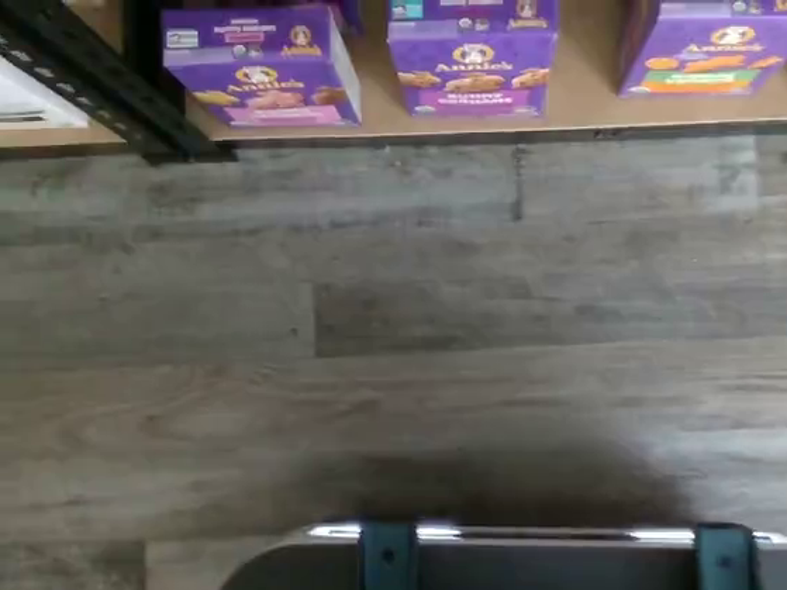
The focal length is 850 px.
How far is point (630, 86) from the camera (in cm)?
85.5
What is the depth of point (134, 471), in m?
0.954
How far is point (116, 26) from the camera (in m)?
0.900
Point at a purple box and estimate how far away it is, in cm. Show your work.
Pixel: (470, 57)
Edges: (393, 58), (552, 58)
Span in pixels = 552 − 393 = 159 px
Physical span ≈ 13.7 cm
Depth = focal length × physical span ÷ span in pixels = 850 × 13.7 ÷ 159 = 73.2 cm
